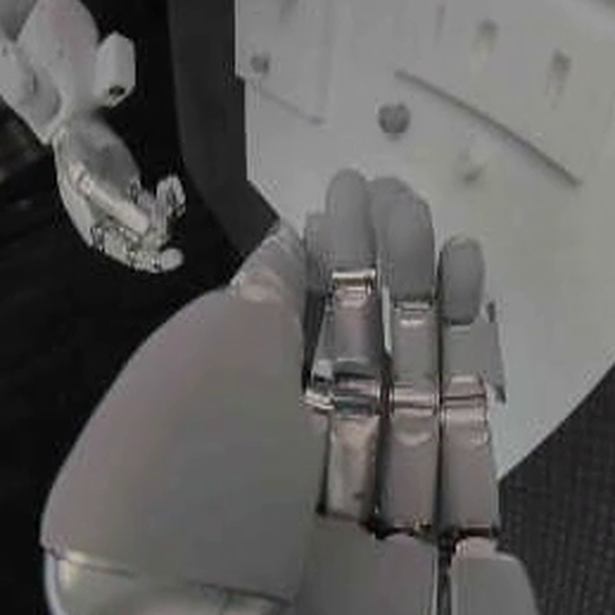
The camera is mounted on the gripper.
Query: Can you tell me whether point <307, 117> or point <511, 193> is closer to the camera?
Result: point <511, 193>
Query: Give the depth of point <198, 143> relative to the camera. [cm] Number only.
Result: 58.7
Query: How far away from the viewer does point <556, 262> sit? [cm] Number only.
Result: 13.1
